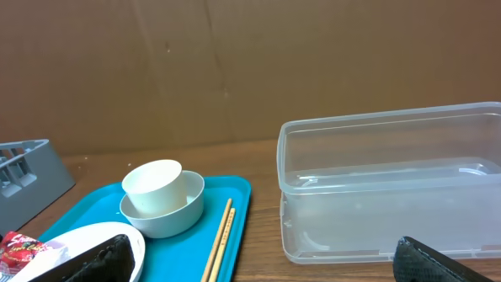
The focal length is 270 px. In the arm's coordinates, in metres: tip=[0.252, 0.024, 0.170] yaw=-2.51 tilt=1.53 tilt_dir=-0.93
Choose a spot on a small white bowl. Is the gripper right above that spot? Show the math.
Small white bowl: pixel (162, 226)
Spot straight below the gripper: below the image
Error right in the image ≈ -0.157 m
Error up in the image ≈ 0.208 m
Image right, in the arm's axes = (cos(yaw), sin(yaw)) = (cos(-2.51), sin(-2.51)) = (-0.807, -0.590)
Image up, in the arm's axes = (-sin(yaw), cos(yaw)) = (0.590, -0.807)
Move = error right · image right + error up · image up = -0.157 · (-0.807, -0.590) + 0.208 · (0.590, -0.807) = (0.249, -0.075) m
Goal = tip + move = (0.252, 0.024) + (0.249, -0.075) = (0.501, -0.051) m
Length of the move = √(0.249² + (-0.075)²) = 0.260 m
Lined up (within 0.02 m)? 0.260 ≥ 0.02, so no
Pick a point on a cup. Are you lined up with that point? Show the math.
Cup: pixel (155, 182)
Spot straight below the gripper: below the image
Error right in the image ≈ -0.162 m
Error up in the image ≈ 0.240 m
Image right, in the arm's axes = (cos(yaw), sin(yaw)) = (cos(-2.51), sin(-2.51)) = (-0.807, -0.590)
Image up, in the arm's axes = (-sin(yaw), cos(yaw)) = (0.590, -0.807)
Move = error right · image right + error up · image up = -0.162 · (-0.807, -0.590) + 0.240 · (0.590, -0.807) = (0.272, -0.098) m
Goal = tip + move = (0.252, 0.024) + (0.272, -0.098) = (0.524, -0.074) m
Length of the move = √(0.272² + (-0.098)²) = 0.289 m
Lined up (within 0.02 m)? 0.289 ≥ 0.02, so no
